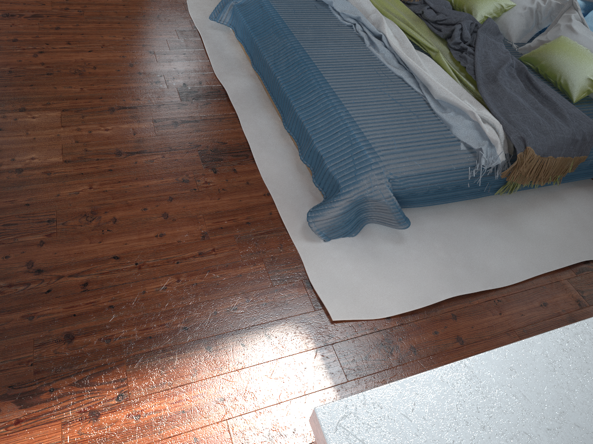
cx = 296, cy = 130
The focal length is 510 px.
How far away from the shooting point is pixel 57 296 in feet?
5.59

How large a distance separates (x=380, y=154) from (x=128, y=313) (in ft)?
3.76

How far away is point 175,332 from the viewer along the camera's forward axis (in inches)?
66.1

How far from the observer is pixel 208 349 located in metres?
1.65

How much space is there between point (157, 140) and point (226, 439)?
136 centimetres

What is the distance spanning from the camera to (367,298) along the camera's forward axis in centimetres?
190

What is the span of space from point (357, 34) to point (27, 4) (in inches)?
82.3

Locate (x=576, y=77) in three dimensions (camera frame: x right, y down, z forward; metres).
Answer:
(1.55, -0.30, 2.80)

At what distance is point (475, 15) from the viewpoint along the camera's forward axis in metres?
3.42

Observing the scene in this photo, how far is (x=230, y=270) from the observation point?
6.26ft

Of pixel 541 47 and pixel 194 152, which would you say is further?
pixel 541 47

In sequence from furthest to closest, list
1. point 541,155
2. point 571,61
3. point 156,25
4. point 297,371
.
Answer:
point 156,25, point 571,61, point 541,155, point 297,371

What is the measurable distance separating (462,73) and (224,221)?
1522mm

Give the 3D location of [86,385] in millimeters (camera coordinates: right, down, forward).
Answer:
(-623, 758, 1501)

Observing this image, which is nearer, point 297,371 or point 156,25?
point 297,371

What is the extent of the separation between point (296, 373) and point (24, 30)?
98.1 inches

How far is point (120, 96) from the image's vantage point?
8.63ft

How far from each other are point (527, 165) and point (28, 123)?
7.48 ft

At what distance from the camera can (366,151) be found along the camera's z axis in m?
2.15

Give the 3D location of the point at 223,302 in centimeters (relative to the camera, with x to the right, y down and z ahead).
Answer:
(-26, 61, 180)

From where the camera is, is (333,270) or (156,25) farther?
(156,25)

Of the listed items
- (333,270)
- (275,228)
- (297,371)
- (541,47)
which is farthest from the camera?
(541,47)

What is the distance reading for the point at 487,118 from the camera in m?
2.33
